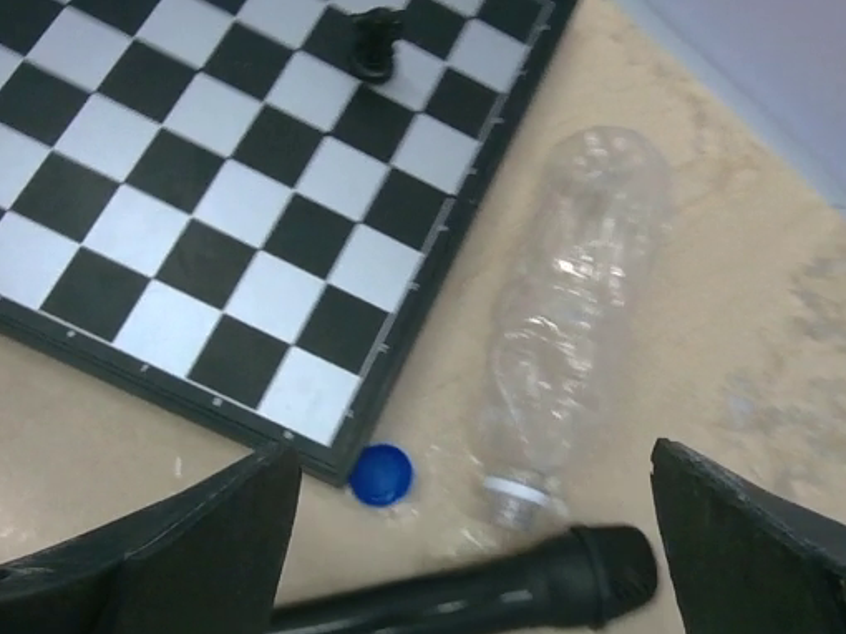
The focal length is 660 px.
### To photograph it on a seamless paper sweep, which of the bottle @ (566, 302) or the small blue cap @ (382, 477) would need the longer sheet?
(A) the small blue cap
(B) the bottle
(B) the bottle

### If you number the objects in this photo along a horizontal line so that the small blue cap @ (382, 477) gets a smaller number than the black microphone, do you start counting from the right or left?
(A) left
(B) right
(A) left

### In a left-to-right scan of the image, is the black microphone met after or before the midpoint?
(A) after
(B) before
(A) after

### Would sliding the small blue cap @ (382, 477) a little leftward in the image bring it nearer to the bottle @ (566, 302)?
(A) no
(B) yes
(A) no

